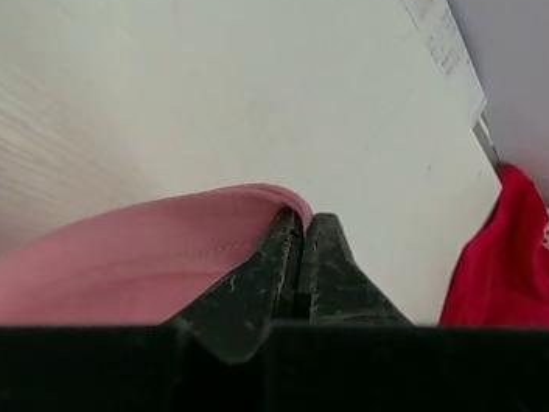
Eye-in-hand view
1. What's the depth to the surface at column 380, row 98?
42.9cm or so.
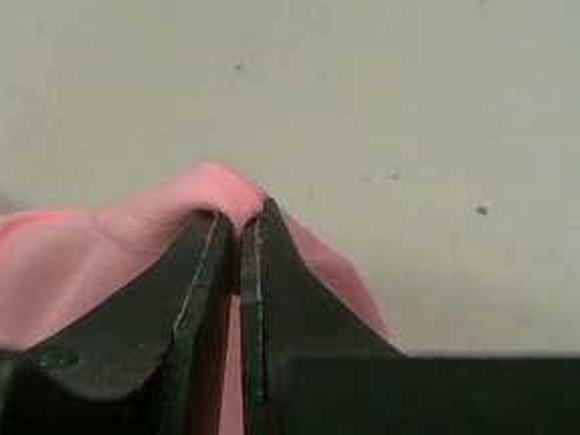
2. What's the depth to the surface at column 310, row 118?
51.4cm or so.
